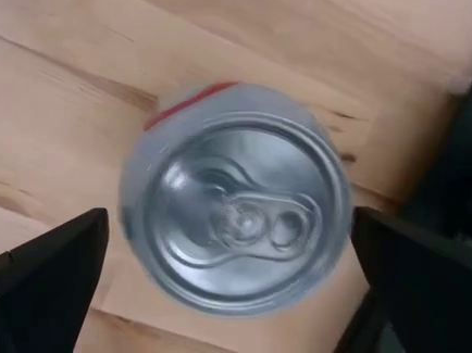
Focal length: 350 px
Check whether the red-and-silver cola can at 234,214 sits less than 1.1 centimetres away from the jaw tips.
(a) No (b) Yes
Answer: (a)
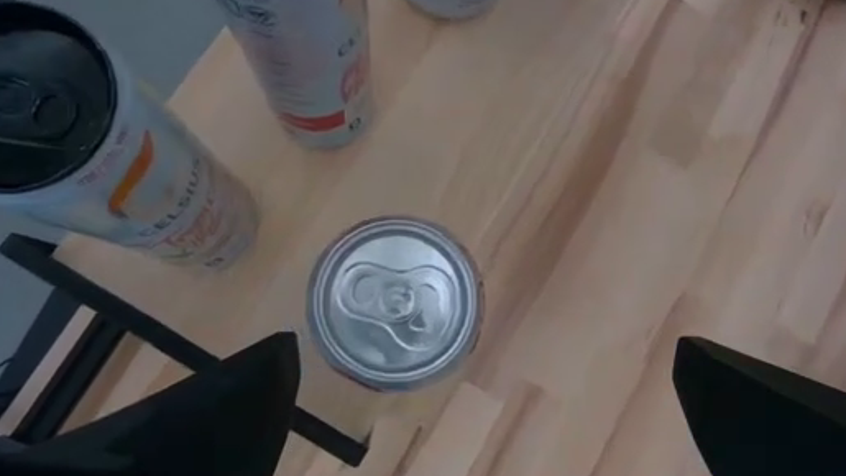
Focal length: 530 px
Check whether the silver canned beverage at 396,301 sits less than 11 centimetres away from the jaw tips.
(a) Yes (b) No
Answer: (a)
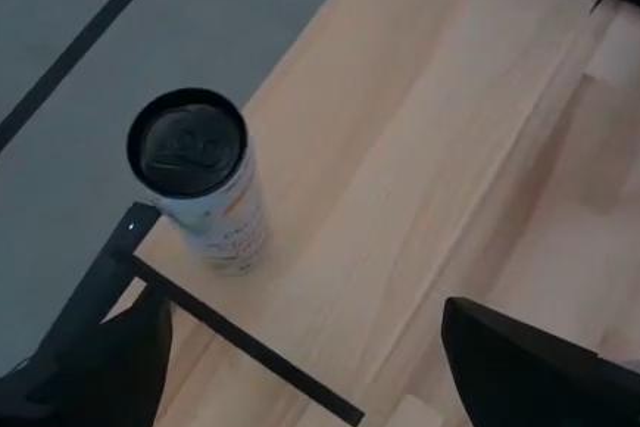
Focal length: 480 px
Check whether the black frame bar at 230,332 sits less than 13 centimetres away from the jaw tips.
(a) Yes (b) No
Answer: (b)
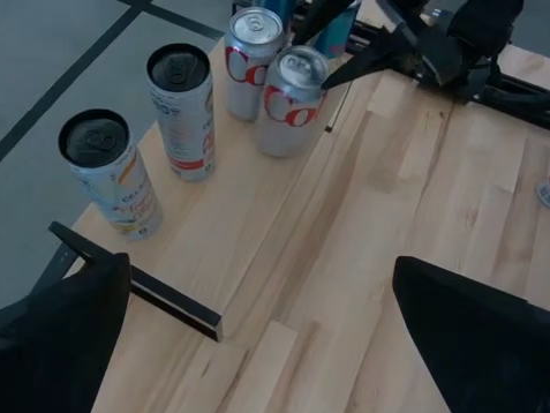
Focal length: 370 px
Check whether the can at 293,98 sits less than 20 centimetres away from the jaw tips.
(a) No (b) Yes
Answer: (a)
